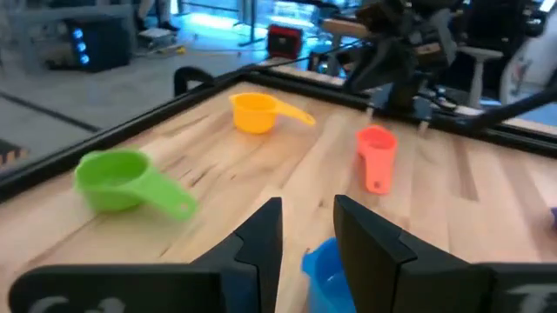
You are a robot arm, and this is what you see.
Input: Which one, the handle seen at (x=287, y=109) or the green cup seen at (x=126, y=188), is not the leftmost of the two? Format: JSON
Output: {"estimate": "the handle"}
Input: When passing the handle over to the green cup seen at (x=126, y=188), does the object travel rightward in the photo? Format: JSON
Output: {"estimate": "no"}
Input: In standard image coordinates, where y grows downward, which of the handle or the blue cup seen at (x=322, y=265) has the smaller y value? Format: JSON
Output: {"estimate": "the handle"}
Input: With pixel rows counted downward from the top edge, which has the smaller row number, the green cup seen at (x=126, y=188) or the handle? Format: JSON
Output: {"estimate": "the handle"}
